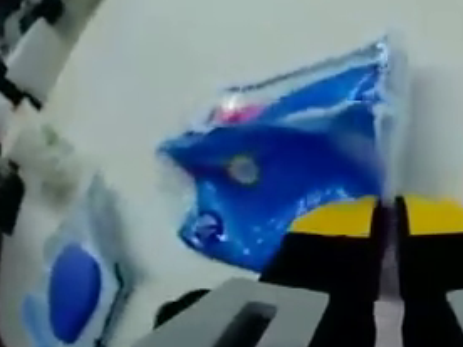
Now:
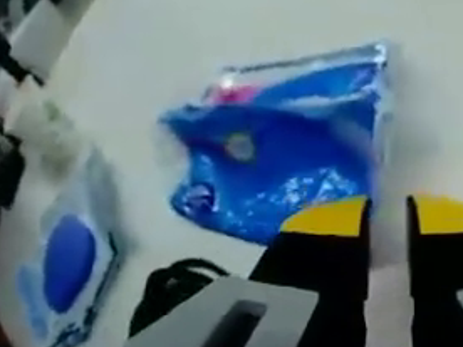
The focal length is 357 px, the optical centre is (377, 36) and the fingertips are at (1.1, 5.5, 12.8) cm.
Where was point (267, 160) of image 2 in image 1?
[272, 181]
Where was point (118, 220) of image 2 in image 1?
[123, 248]
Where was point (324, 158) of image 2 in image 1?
[329, 175]
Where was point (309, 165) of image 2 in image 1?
[315, 184]
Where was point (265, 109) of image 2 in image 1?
[264, 127]
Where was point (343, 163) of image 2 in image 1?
[349, 179]
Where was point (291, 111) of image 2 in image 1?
[289, 126]
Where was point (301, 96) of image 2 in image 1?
[299, 109]
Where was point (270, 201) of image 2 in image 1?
[279, 228]
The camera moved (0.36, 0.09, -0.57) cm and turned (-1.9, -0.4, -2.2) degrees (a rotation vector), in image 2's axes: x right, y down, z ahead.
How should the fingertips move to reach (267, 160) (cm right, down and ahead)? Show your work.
Match in image 1: (272, 181)
Lens distortion: too large to triangulate
Depth by eye ≈ 15.8 cm
Right of the camera ≈ -5.2 cm
Down from the camera ≈ 5.9 cm
Offset = (right, down, depth) - fingertips = (-5.2, 5.9, 15.8) - (1.1, 5.5, 12.8) = (-6.3, 0.4, 3.0) cm
Would closing now pinch that exact spot? no
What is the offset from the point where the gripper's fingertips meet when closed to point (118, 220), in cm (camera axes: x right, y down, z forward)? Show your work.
Match in image 1: (123, 248)
Lens distortion: too large to triangulate
Depth by eye ≈ 18.6 cm
Right of the camera ≈ -19.2 cm
Down from the camera ≈ 13.7 cm
Offset = (right, down, depth) - fingertips = (-19.2, 13.7, 18.6) - (1.1, 5.5, 12.8) = (-20.3, 8.2, 5.8) cm
Would closing now pinch that exact spot? no
